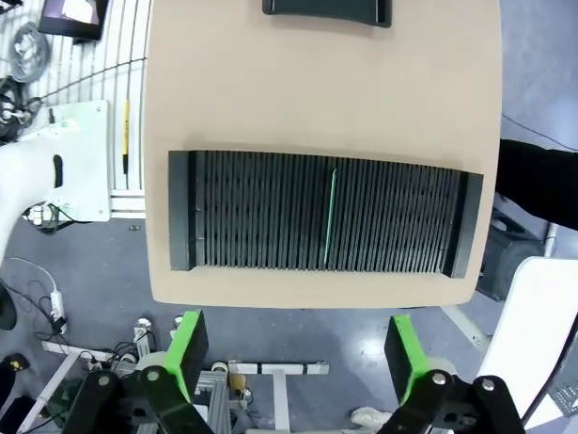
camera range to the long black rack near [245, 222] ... 50.3 centimetres
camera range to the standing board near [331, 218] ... 51.1 centimetres
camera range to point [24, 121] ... 56.0 centimetres
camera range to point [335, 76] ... 48.1 centimetres
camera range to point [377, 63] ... 47.9 centimetres
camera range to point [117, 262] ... 148.3 centimetres
